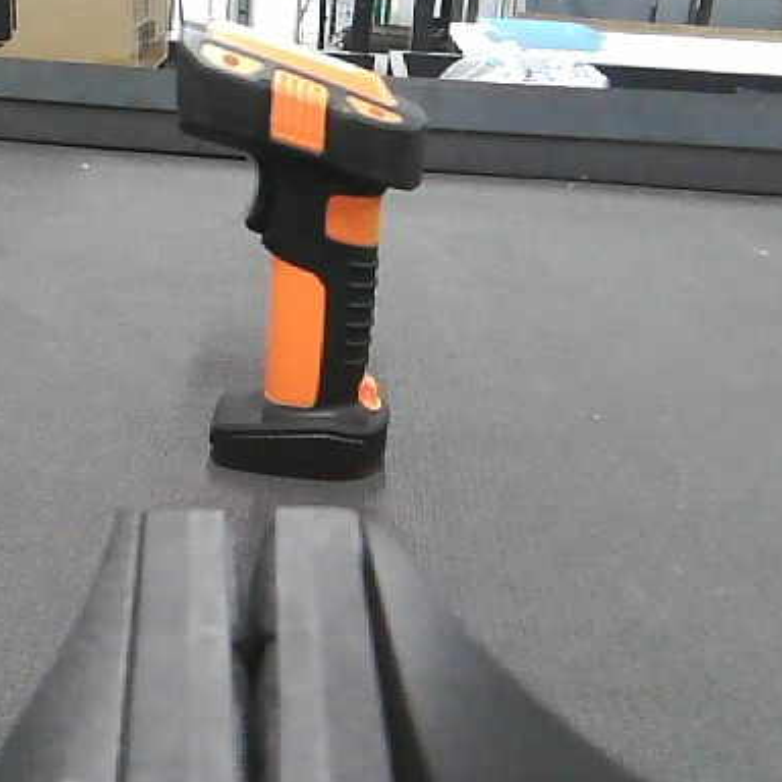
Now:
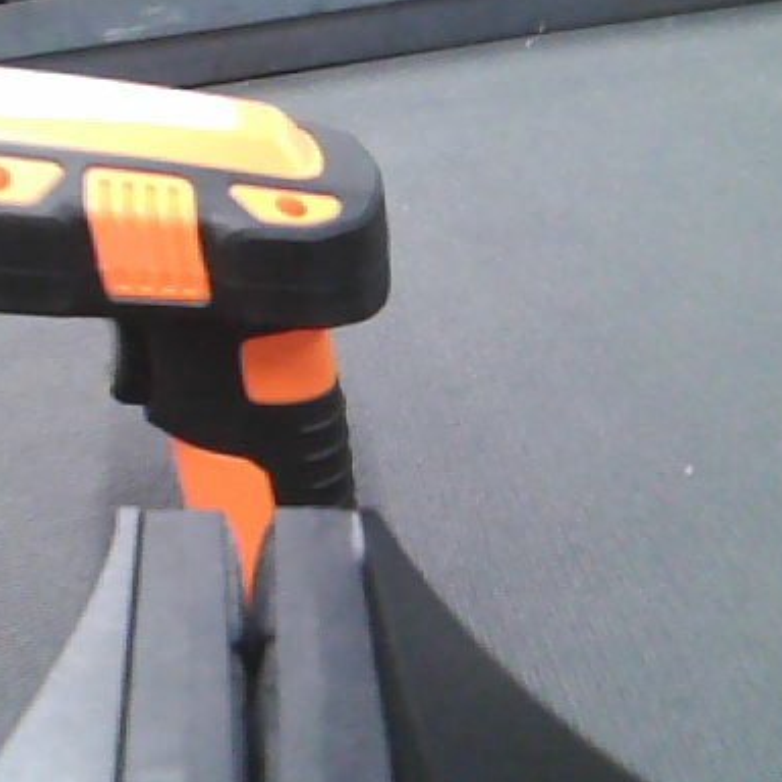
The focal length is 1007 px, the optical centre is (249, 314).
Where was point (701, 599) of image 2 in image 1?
[580, 470]
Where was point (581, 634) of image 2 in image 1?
[496, 470]
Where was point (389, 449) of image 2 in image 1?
[397, 374]
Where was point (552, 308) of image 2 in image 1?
[535, 329]
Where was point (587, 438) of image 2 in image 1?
[534, 392]
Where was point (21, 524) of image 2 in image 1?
[137, 362]
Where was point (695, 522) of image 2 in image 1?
[591, 440]
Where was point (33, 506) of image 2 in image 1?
[146, 355]
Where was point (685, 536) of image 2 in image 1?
[581, 444]
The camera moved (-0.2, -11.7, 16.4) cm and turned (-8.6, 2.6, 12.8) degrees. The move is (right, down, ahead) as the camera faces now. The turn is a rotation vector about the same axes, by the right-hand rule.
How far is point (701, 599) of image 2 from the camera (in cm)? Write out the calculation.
Same point in image 1: (580, 470)
Lens distortion: small
With the camera's turn undone = (580, 470) rotated by (8.6, -2.6, -12.8) degrees = (537, 247)
Disparity in y = 247 - 599 = -352 px
Pixels from centre = 247 - 314 = -67 px
Depth = (focal length × move down - pixels from centre × move ahead) / disparity = (1007 × (-11.7) - (-67) × 16.4) / (-352) = (-11781.9 - (-1098.8)) / (-352) = -10683.1 / (-352) = 30.3 cm
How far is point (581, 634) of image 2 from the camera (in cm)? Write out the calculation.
Same point in image 1: (496, 470)
Lens distortion: small
With the camera's turn undone = (496, 470) rotated by (8.6, -2.6, -12.8) degrees = (458, 266)
Disparity in y = 266 - 634 = -368 px
Pixels from centre = 266 - 314 = -48 px
Depth = (focal length × move down - pixels from centre × move ahead) / disparity = (1007 × (-11.7) - (-48) × 16.4) / (-368) = (-11781.9 - (-787.2)) / (-368) = -10994.7 / (-368) = 29.9 cm
